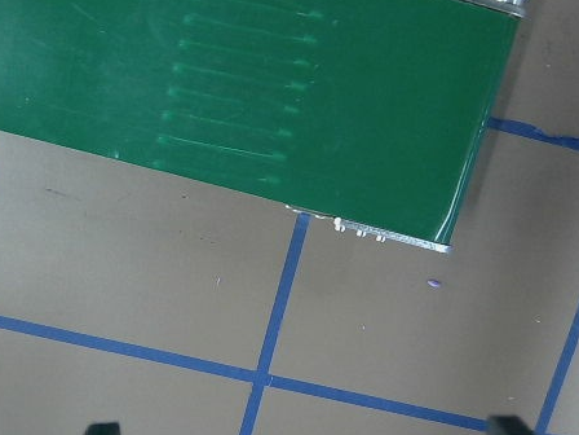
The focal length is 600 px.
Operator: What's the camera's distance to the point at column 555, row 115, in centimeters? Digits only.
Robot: 46.4
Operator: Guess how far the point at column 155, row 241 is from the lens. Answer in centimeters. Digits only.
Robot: 45.5
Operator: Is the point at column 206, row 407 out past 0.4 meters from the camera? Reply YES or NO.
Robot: YES
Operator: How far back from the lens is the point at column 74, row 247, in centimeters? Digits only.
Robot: 45.1
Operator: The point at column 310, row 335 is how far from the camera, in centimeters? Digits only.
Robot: 48.0
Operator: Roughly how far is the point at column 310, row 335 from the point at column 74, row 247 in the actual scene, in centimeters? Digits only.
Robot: 19.7
